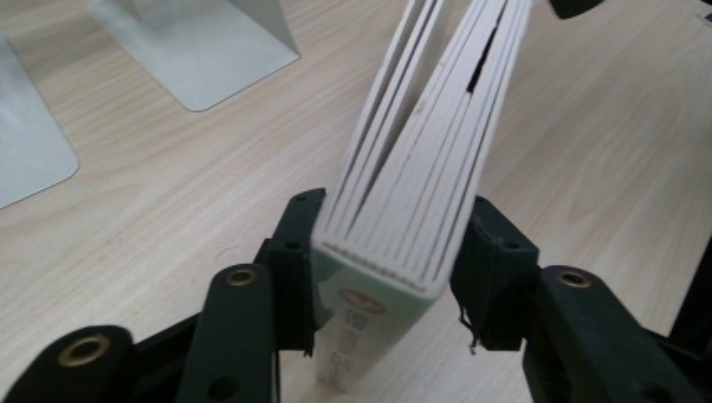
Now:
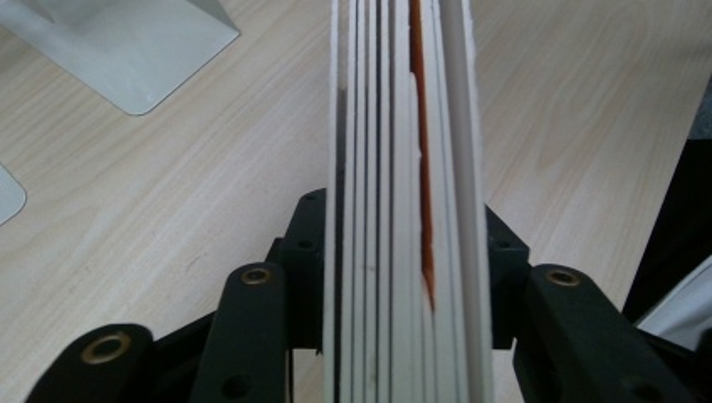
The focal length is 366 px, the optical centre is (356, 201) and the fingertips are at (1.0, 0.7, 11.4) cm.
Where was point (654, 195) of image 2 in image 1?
[686, 264]
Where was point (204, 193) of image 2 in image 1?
[244, 190]
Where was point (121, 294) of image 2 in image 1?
[148, 271]
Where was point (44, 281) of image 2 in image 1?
[77, 245]
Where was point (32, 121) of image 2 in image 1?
[99, 102]
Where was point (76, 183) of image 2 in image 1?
[126, 161]
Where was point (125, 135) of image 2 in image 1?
[179, 126]
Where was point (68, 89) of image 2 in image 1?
[137, 80]
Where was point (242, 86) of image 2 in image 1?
[295, 101]
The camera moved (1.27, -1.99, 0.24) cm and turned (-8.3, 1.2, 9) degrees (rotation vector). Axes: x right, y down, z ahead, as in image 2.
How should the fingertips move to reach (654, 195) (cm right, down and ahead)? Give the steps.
Match in image 1: (686, 264)
Lens distortion: small
With the camera's turn undone = (686, 264) rotated by (8.3, -1.2, -9) degrees = (673, 160)
Disparity in y = 160 − 195 = -35 px
Pixels from centre = 160 − 201 = -41 px
Depth = (focal length × move down − pixels from centre × move ahead) ÷ disparity = (366 × (-1.99) − (-41) × 0.24) ÷ (-35) = (-728.34 − (-9.84)) ÷ (-35) = -718.5 ÷ (-35) = 20.5 cm
Right of the camera ≈ 16.9 cm
Down from the camera ≈ -0.3 cm
From the fingertips = (right, down, depth) − fingertips = (16.9, -0.3, 20.5) − (1.0, 0.7, 11.4) = (15.9, -1.0, 9.1) cm
Between the fingers? no
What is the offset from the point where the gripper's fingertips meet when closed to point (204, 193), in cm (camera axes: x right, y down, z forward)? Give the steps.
Match in image 1: (244, 190)
Lens distortion: small
With the camera's turn undone = (244, 190) rotated by (8.3, -1.2, -9) degrees = (230, 155)
Disparity in y = 155 − 193 = -38 px
Pixels from centre = 155 − 201 = -46 px
Depth = (focal length × move down − pixels from centre × move ahead) ÷ disparity = (366 × (-1.99) − (-46) × 0.24) ÷ (-38) = (-728.34 − (-11.04)) ÷ (-38) = -717.3 ÷ (-38) = 18.9 cm
Right of the camera = (x − centre x) × depth ÷ focal length = (204 − 356) × 18.9 ÷ 366 = -7.8 cm
Down from the camera = (y − centre y) × depth ÷ focal length = (193 − 201) × 18.9 ÷ 366 = -0.4 cm
From the fingertips = (right, down, depth) − fingertips = (-7.8, -0.4, 18.9) − (1.0, 0.7, 11.4) = (-8.8, -1.1, 7.5) cm
Between the fingers? no
